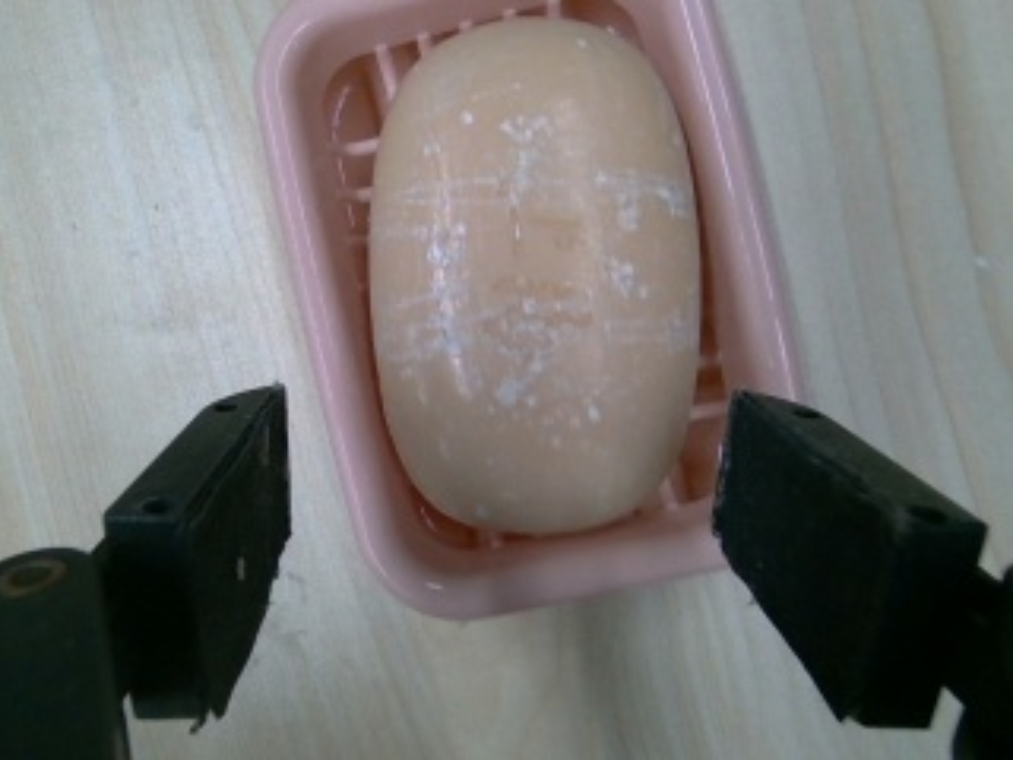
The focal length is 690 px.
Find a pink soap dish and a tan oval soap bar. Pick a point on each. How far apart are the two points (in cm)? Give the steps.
Pink soap dish: at (340, 52), depth: about 12.5 cm
Tan oval soap bar: at (533, 264), depth: about 11.2 cm
Difference across the image: about 5.3 cm
Depth difference = 12.5 - 11.2 = 1.3 cm
Distance = sqrt(difference across the image^2 + depth difference^2) = sqrt(5.3^2 + 1.3^2) = 5.5 cm
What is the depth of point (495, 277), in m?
0.113
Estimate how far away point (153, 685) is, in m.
0.070
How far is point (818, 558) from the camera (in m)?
0.075
